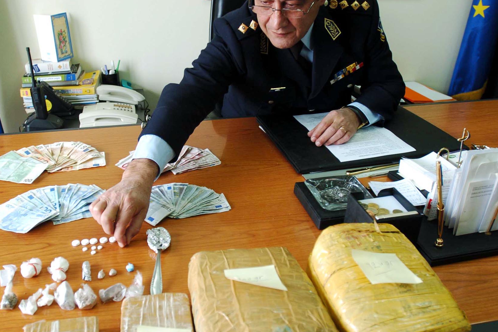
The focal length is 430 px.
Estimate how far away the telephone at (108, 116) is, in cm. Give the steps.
Opposite edges: (78, 118), (137, 114)
Real span across the view ≈ 21.7 cm
Span in pixels = √((137 - 78)² + (118 - 114)²) = 59 px
Depth = focal length × real span / span in pixels = 430 × 21.7 / 59 = 158.2 cm
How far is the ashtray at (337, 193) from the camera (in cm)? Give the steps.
Opposite edges: (304, 181), (370, 196)
Real span across the view ≈ 14.0 cm
Span in pixels = √((370 - 304)² + (196 - 181)²) = 68 px
Depth = focal length × real span / span in pixels = 430 × 14.0 / 68 = 88.5 cm
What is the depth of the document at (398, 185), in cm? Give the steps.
Opposite edges: (368, 182), (427, 200)
Real span across the view ≈ 12.8 cm
Span in pixels = √((427 - 368)² + (200 - 182)²) = 62 px
Depth = focal length × real span / span in pixels = 430 × 12.8 / 62 = 88.8 cm
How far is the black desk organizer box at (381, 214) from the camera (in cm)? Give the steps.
Opposite edges: (347, 198), (421, 221)
Real span across the view ≈ 14.2 cm
Span in pixels = √((421 - 347)² + (221 - 198)²) = 77 px
Depth = focal length × real span / span in pixels = 430 × 14.2 / 77 = 79.3 cm
